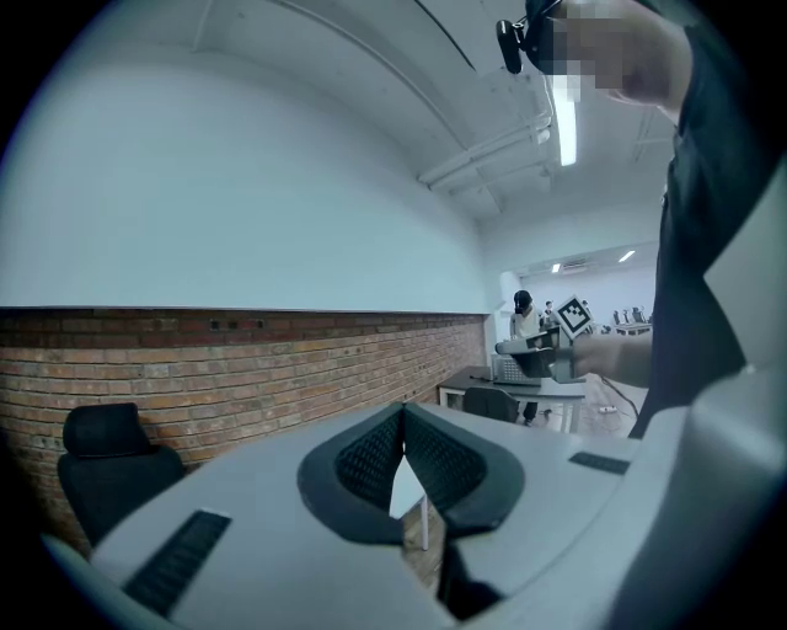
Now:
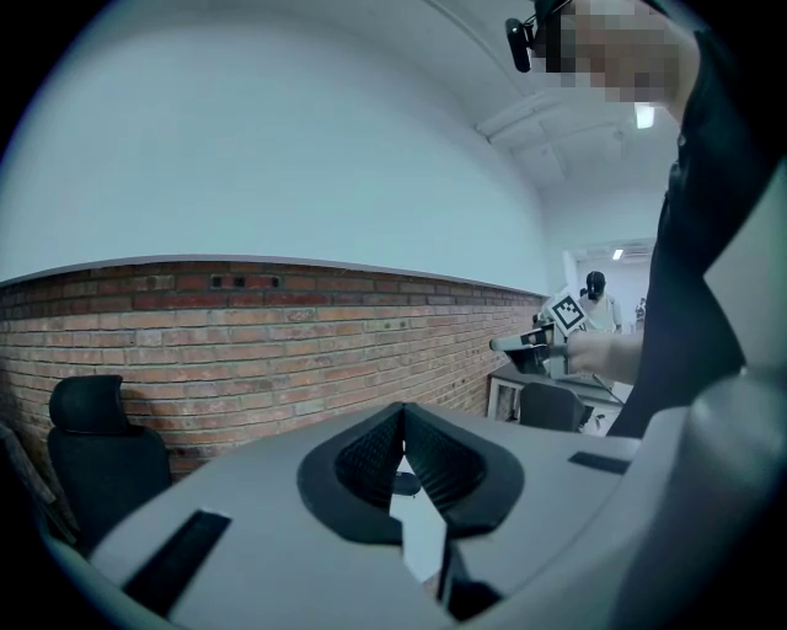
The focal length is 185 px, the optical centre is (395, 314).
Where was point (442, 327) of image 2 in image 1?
[390, 350]
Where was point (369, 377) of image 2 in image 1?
[335, 393]
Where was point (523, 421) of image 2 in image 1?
hidden
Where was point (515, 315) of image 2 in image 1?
[457, 333]
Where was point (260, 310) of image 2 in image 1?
[249, 346]
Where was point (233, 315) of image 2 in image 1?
[228, 351]
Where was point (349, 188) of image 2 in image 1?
[314, 253]
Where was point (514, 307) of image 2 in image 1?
[455, 326]
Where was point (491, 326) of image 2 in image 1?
[434, 345]
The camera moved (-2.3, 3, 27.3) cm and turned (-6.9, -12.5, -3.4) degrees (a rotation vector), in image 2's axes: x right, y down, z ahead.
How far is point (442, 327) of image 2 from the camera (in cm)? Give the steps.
In image 1: (390, 350)
Lens distortion: small
With the camera's turn undone = (390, 350) rotated by (6.9, 12.5, 3.4) degrees = (429, 328)
Shift in x = 429 − 442 = -13 px
Pixels from centre = 429 − 395 = 34 px
Depth = (focal length × move right − pixels from centre × move ahead) ÷ shift = (185 × (-2.3) − 34 × 27.3) ÷ (-13) = (-425.5 − 928.2) ÷ (-13) = -1353.7 ÷ (-13) = 104.1 cm
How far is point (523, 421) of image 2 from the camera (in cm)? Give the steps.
In image 1: hidden, so can't triangulate
Estimated depth ≈ 106.2 cm
